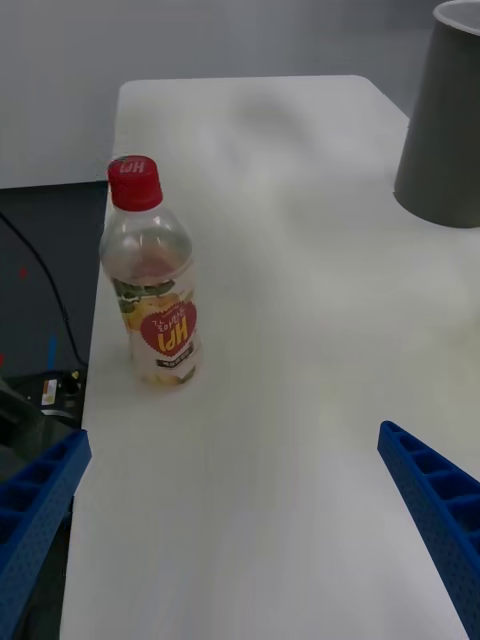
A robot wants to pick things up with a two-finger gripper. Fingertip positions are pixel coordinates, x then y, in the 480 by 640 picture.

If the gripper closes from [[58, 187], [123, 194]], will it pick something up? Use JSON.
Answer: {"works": false, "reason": "finger_hits_object"}

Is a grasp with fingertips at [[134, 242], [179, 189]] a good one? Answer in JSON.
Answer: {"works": true}

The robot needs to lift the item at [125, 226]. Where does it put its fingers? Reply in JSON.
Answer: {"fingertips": [[107, 201], [177, 204]]}

